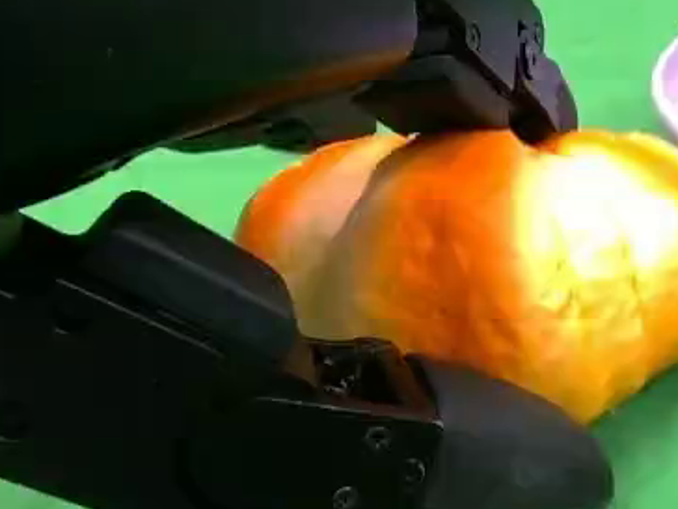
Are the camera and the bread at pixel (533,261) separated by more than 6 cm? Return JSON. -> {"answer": true}
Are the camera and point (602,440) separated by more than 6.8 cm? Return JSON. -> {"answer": true}
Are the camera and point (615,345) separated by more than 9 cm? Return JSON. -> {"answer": true}
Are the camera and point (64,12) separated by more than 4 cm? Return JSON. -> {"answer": true}
